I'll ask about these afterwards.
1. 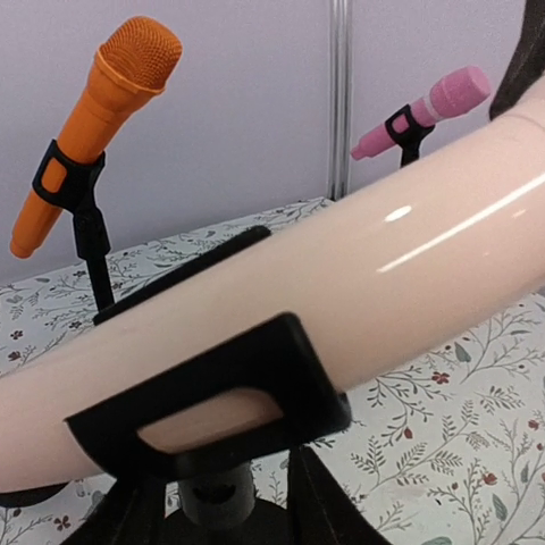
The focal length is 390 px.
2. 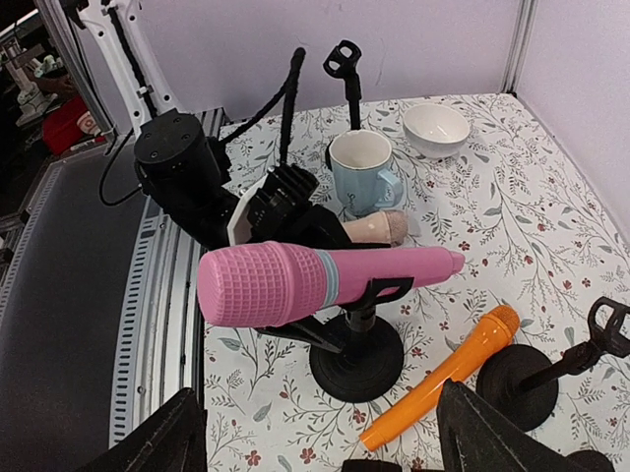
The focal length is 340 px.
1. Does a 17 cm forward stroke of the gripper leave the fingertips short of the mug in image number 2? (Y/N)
Y
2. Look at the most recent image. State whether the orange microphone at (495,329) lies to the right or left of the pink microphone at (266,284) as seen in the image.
Right
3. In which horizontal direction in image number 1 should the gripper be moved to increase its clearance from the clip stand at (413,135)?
Left
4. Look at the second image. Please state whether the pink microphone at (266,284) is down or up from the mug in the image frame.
Down
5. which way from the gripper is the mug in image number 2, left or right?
Right
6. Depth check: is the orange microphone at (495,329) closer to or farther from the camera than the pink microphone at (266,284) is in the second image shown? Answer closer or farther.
Farther
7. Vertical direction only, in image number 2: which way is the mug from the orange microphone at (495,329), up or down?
Up
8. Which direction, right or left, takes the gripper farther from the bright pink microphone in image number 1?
Left
